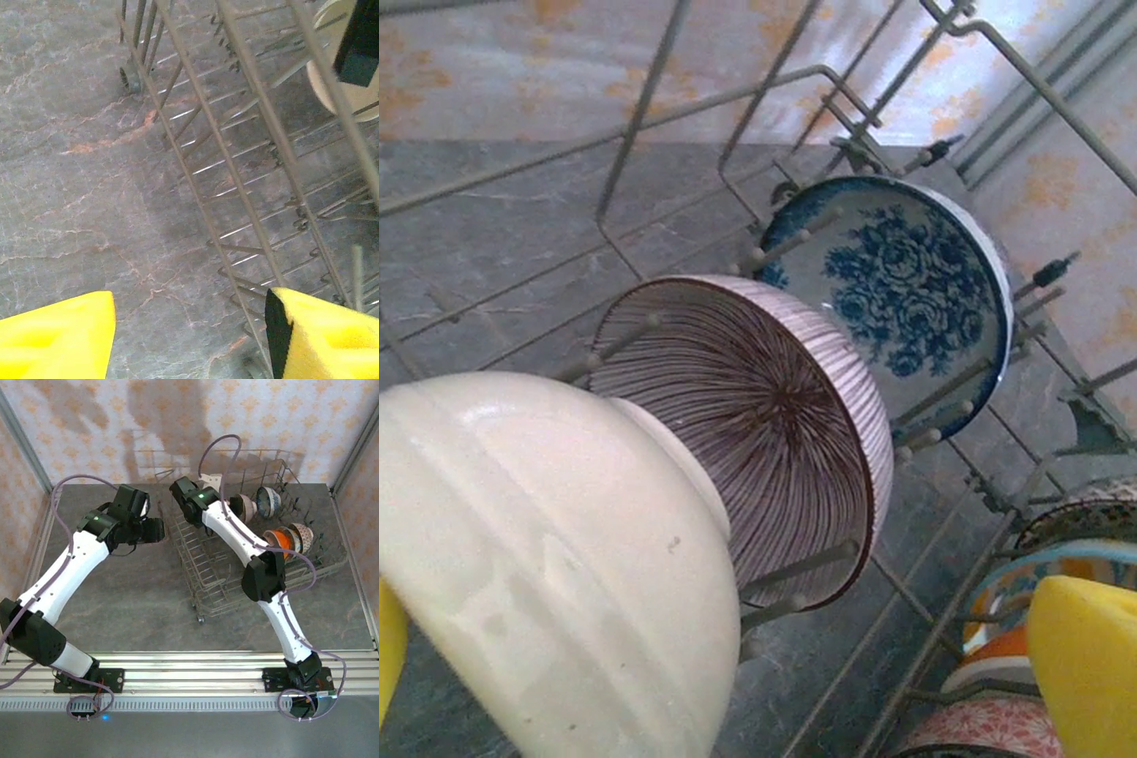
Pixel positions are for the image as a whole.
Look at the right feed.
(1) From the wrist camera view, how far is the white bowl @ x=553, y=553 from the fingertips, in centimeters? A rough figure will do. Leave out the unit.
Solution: 3
